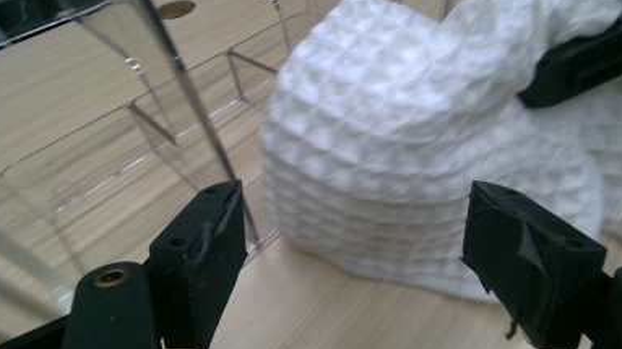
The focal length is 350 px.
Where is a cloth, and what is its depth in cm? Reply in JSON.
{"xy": [403, 138], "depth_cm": 13.0}
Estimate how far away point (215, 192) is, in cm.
9.3
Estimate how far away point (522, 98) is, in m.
0.145
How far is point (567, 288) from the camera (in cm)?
6.8
